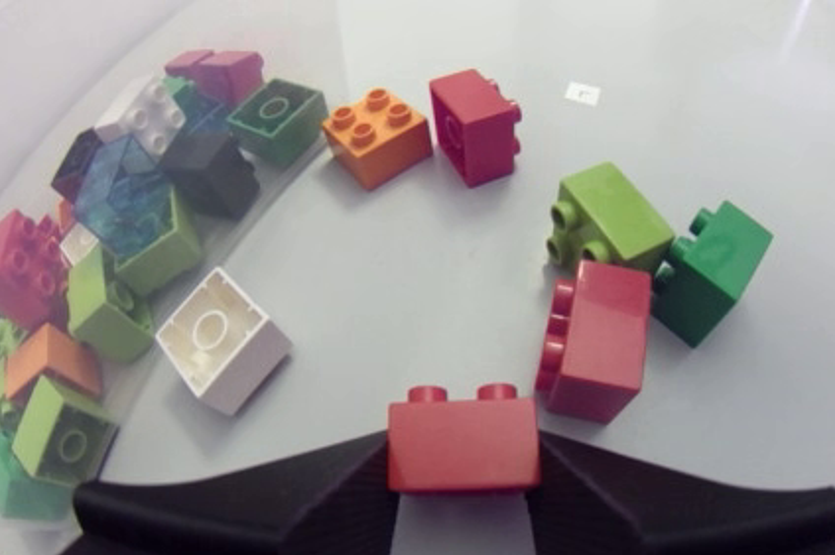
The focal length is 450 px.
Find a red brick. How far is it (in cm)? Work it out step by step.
Location: (463, 437)
Edge pixels: (386, 440), (538, 435)
Size in the image = √((538 − 386)² + (440 − 435)²) = 152 px
Real size ≈ 3.2 cm
Depth = focal length × real size / size in the image = 450 × 3.2 / 152 = 9.5 cm
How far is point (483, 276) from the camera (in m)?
0.14
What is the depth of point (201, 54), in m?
0.10
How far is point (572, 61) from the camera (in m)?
0.20
